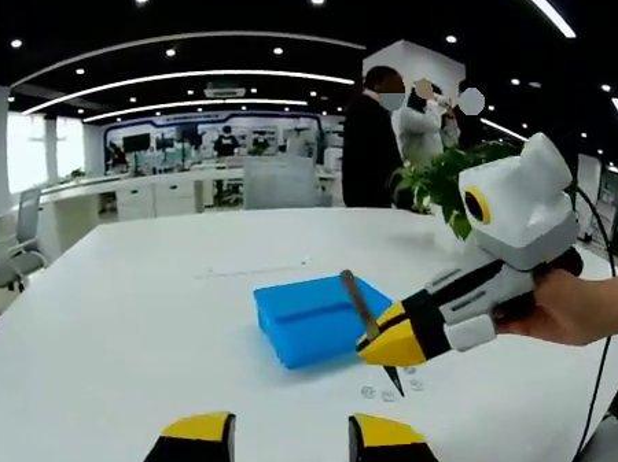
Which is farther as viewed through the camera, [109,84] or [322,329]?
[109,84]

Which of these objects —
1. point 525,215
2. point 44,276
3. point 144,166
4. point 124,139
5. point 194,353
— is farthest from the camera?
point 144,166

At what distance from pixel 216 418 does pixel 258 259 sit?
0.561 meters

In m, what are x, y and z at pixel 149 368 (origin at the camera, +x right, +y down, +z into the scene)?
(-0.197, 0.163, 0.287)

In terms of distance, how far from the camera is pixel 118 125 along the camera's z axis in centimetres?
472.7

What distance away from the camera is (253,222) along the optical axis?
0.937 metres

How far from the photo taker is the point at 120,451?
0.549 feet

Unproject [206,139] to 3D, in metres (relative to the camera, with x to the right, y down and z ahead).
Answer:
(-1.828, -1.733, 4.907)

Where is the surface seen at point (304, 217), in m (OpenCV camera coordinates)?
(-0.017, -0.049, 1.042)

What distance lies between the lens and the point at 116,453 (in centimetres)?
16.4

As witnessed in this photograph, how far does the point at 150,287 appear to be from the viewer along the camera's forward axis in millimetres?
485

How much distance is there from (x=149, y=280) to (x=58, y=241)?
2646 mm

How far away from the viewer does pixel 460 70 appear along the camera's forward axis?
111.13 inches

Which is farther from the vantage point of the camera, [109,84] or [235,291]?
[109,84]

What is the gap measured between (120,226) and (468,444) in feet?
3.669

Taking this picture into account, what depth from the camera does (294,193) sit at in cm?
174.5

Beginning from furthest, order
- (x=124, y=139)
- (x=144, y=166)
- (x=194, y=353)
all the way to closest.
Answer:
(x=144, y=166) → (x=124, y=139) → (x=194, y=353)

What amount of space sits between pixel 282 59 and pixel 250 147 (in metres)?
1.701

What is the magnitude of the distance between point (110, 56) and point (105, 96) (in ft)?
5.848

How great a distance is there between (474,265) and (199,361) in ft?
1.039

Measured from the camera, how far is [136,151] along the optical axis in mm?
4424

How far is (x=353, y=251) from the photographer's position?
2.343 ft

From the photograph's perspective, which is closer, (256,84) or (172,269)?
(172,269)
